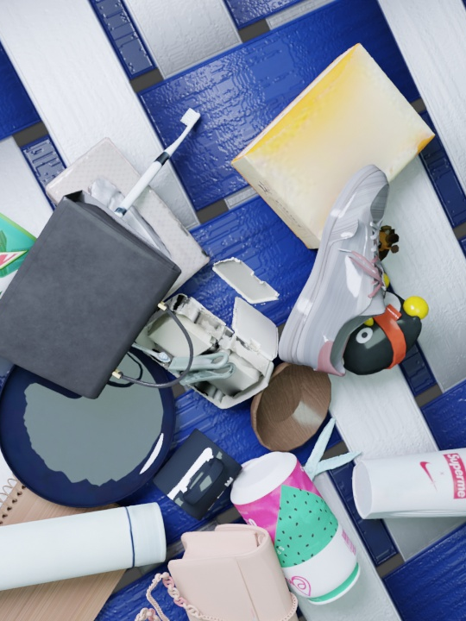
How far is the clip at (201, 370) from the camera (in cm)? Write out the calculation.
Edges: (170, 371), (232, 363)
Physical size parallel to the image plane ≈ 6.9 cm
Size in pixels = sqrt((232 - 170)^2 + (371 - 363)^2) = 63 px
Focal length ≈ 790 px
Distance from the camera = focal length * physical size / size in pixels = 790 * 6.9 / 63 = 86.5 cm
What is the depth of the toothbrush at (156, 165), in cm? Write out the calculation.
Edges: (197, 110), (116, 215)
Physical size parallel to the image plane ≈ 14.6 cm
Size in pixels = sqrt((197 - 116)^2 + (215 - 110)^2) = 133 px
Distance from the camera = focal length * physical size / size in pixels = 790 * 14.6 / 133 = 86.7 cm
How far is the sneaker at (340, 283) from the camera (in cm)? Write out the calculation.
Edges: (383, 171), (307, 366)
Physical size parallel to the image plane ≈ 22.6 cm
Size in pixels = sqrt((383 - 307)^2 + (366 - 171)^2) = 209 px
Distance from the camera = focal length * physical size / size in pixels = 790 * 22.6 / 209 = 85.4 cm
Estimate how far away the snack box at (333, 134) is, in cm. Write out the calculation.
Edges: (266, 203), (395, 85)
Physical size parallel to the image plane ≈ 20.5 cm
Size in pixels = sqrt((395 - 266)^2 + (203 - 85)^2) = 175 px
Distance from the camera = focal length * physical size / size in pixels = 790 * 20.5 / 175 = 92.5 cm
